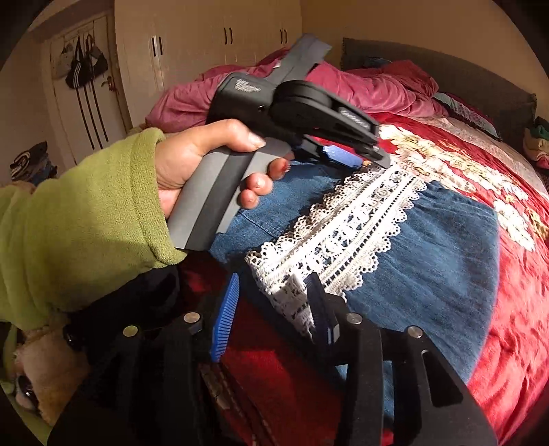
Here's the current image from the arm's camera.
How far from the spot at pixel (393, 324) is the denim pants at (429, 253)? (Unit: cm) ~6.9 centimetres
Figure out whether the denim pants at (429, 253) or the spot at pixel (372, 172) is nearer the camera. The denim pants at (429, 253)
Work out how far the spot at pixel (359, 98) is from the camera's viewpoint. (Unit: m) ~0.537 metres
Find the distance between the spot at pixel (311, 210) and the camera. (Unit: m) ~0.179 metres
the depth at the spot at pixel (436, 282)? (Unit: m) ~0.119 metres
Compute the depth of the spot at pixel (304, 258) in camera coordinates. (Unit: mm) ~145 millimetres
